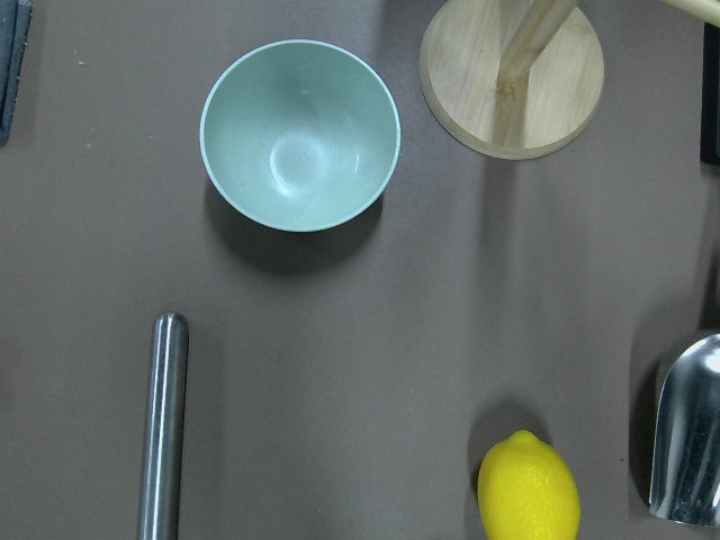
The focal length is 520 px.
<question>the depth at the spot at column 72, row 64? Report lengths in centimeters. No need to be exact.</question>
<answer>~40 cm.</answer>
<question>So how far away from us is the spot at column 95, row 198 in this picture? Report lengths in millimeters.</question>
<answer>~393 mm.</answer>
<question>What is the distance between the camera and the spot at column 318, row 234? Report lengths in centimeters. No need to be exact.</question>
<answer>~40 cm.</answer>
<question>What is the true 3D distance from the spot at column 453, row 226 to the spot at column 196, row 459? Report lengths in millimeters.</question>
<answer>~256 mm.</answer>
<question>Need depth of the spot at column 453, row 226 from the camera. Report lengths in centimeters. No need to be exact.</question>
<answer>~40 cm.</answer>
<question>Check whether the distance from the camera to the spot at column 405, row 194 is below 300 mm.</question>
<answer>No.</answer>
